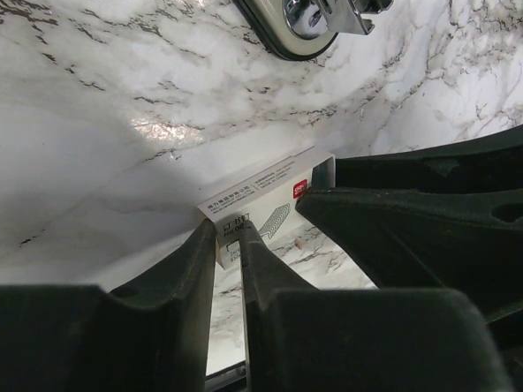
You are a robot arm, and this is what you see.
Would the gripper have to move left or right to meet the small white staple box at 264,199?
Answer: right
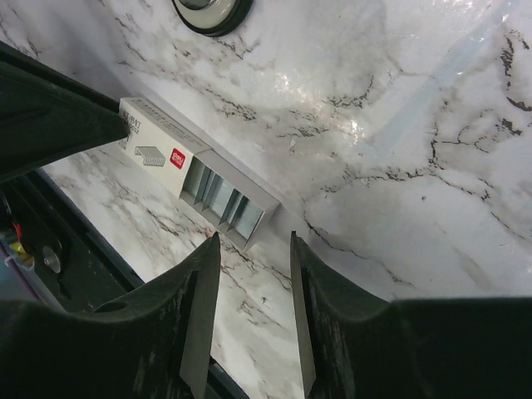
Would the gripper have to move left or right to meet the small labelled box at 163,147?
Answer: left
